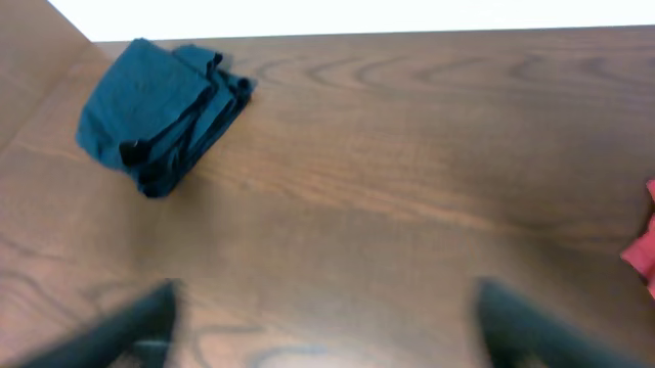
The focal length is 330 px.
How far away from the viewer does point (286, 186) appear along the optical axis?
50.5 cm

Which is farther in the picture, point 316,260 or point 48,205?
point 48,205

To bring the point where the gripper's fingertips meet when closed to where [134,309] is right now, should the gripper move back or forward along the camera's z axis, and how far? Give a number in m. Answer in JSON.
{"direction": "back", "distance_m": 0.021}

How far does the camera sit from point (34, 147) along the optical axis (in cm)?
74.8

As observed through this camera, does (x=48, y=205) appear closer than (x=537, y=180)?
No

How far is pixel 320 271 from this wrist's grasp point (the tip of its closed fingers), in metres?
0.345

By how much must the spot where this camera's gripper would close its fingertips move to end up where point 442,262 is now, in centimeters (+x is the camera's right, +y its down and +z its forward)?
(14.0, 6.0, 29.8)

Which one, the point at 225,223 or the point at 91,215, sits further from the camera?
the point at 91,215

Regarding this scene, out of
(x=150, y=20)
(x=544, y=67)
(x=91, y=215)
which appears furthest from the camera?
(x=150, y=20)

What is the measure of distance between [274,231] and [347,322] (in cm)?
16.0

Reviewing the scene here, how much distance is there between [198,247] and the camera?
19.64 inches

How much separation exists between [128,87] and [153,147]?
0.151 meters

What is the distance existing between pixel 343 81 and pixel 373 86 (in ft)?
0.182

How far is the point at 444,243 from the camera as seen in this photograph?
40.2cm

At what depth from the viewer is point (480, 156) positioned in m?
0.439

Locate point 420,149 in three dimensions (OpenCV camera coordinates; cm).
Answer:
(13.5, -4.7, 47.0)

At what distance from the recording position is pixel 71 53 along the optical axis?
885 millimetres

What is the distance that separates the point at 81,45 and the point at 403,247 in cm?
101.9

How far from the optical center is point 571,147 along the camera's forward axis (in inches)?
16.17

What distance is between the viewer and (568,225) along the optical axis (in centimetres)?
37.2

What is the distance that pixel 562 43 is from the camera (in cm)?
48.3

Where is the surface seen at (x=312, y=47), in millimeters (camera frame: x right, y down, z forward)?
(-23, -260, 637)

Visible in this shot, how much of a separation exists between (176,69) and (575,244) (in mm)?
659

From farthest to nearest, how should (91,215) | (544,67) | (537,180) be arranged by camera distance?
(91,215) > (544,67) > (537,180)

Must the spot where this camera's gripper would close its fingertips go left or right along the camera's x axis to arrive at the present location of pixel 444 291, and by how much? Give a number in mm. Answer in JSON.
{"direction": "right", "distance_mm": 137}

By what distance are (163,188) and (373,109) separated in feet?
1.211

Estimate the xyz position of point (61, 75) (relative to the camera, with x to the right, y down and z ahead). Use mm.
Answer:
(-698, -286, 873)
